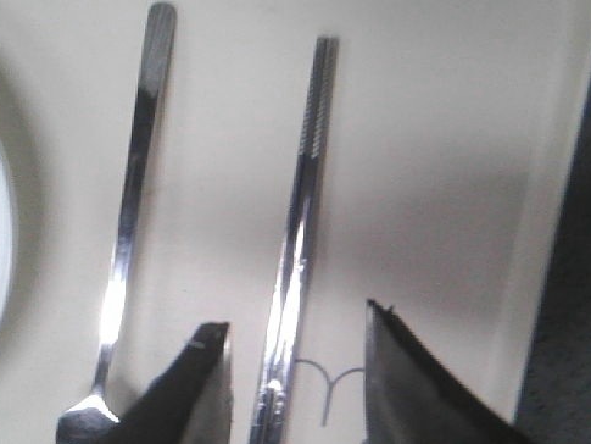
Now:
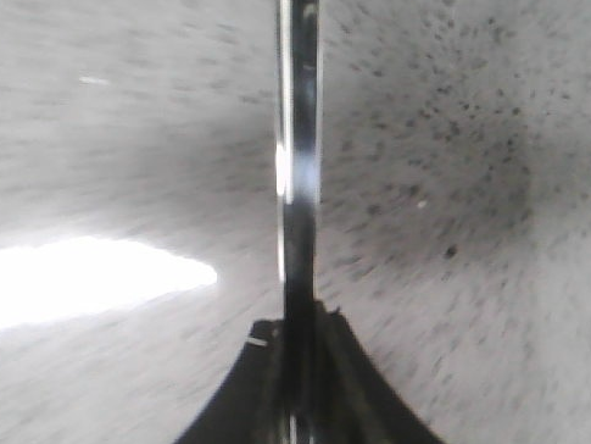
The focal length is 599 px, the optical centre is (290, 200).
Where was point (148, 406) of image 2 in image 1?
out of view
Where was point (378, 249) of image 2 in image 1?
out of view
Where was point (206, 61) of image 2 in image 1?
out of view
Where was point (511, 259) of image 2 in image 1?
out of view
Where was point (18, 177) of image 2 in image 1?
out of view
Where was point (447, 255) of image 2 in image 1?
out of view
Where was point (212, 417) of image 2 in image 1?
on the gripper
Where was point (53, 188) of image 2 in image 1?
out of view
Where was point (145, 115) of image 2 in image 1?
out of view
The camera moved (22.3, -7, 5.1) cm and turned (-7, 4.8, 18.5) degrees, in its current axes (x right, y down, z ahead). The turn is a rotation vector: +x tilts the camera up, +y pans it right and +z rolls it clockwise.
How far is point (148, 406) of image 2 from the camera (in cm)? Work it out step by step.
Same point in image 1: out of view, so can't triangulate
Depth ≈ 18.2 cm
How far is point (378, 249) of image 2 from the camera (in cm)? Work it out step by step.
Same point in image 1: out of view, so can't triangulate
Depth ≈ 17.7 cm
